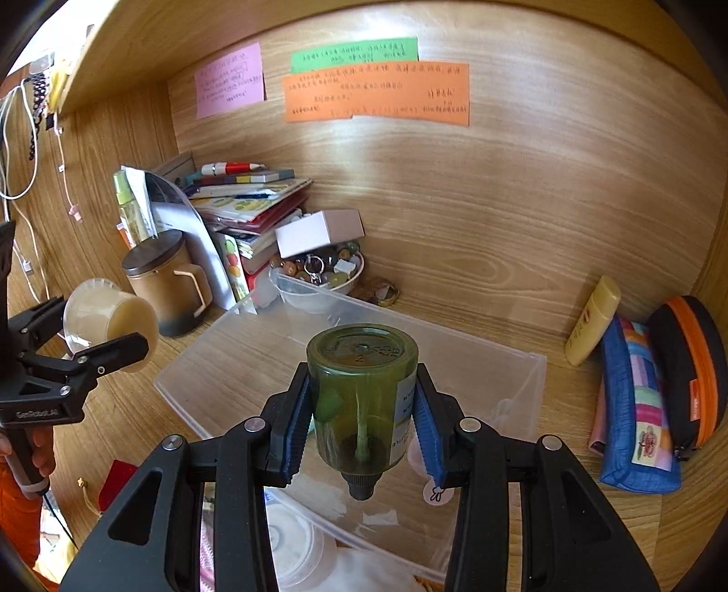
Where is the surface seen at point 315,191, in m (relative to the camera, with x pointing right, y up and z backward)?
(-0.054, 0.138, -0.326)

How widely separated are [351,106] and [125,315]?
276 millimetres

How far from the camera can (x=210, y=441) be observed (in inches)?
2.82

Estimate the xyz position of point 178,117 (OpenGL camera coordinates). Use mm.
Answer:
(-310, 317, -327)

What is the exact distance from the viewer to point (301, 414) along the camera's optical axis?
0.09 m

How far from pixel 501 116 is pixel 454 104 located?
4.5cm

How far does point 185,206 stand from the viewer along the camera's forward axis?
0.794ft

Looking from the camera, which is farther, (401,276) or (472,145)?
(401,276)

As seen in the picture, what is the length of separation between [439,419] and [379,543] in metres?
0.15

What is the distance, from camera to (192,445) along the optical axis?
6.8 centimetres

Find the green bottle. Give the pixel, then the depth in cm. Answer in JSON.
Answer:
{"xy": [361, 401], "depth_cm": 8.4}

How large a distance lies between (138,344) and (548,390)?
13.70 inches

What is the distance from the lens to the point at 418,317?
325mm

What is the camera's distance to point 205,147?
0.35 meters

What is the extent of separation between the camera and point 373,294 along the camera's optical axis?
0.34 metres

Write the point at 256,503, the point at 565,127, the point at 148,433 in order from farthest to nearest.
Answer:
the point at 148,433
the point at 565,127
the point at 256,503

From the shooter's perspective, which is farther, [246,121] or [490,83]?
[246,121]

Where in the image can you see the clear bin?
(509,363)

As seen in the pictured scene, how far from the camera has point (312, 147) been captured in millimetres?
291
